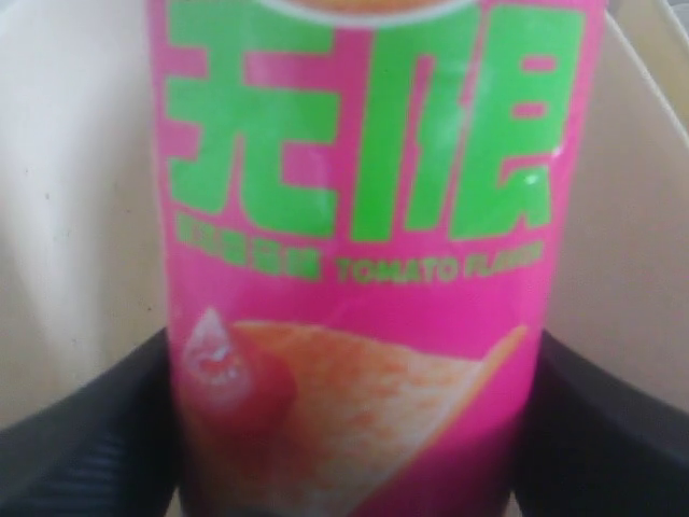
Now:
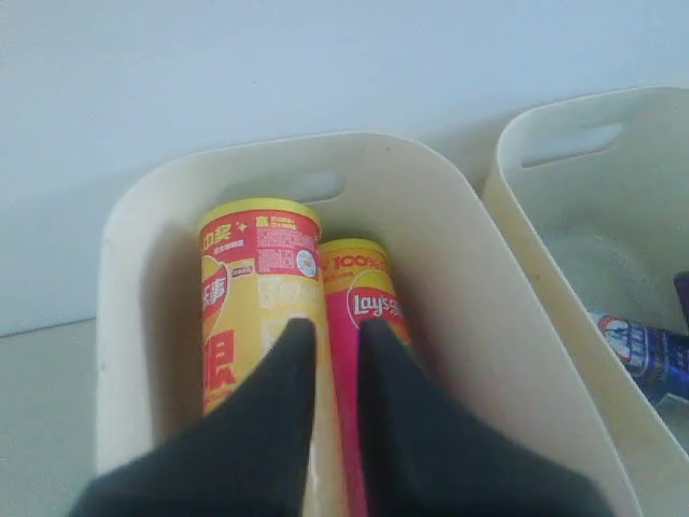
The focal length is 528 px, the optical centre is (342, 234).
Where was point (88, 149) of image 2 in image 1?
out of view
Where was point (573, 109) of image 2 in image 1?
out of view
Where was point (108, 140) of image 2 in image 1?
out of view
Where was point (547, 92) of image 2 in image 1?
out of view
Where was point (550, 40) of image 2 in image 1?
out of view
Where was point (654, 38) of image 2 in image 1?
out of view
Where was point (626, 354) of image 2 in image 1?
out of view
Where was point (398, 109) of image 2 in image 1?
out of view
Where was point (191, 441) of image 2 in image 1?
on the gripper
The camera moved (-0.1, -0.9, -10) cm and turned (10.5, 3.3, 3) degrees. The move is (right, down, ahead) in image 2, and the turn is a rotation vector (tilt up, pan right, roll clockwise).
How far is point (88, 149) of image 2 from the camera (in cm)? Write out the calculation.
Same point in image 1: out of view, so can't triangulate
Estimated depth ≈ 25.8 cm
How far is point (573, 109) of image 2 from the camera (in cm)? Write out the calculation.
Same point in image 1: out of view, so can't triangulate
Estimated depth ≈ 33.3 cm
